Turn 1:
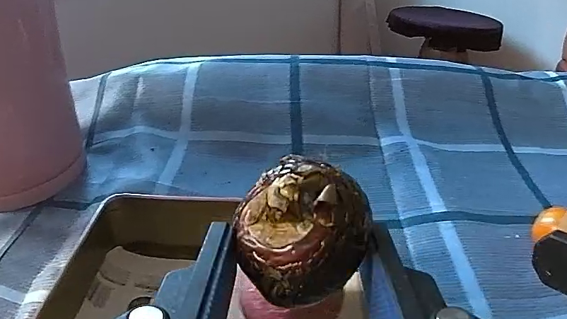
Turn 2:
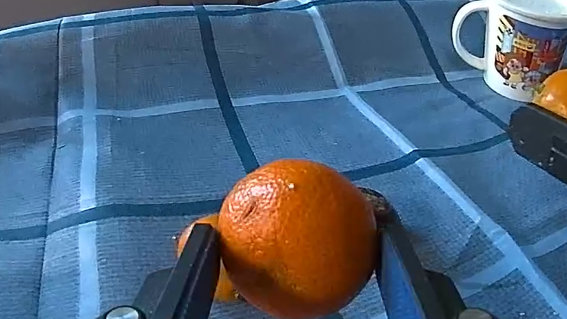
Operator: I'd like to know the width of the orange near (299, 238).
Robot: 42mm
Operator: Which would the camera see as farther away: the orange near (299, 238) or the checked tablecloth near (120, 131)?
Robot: The checked tablecloth is further.
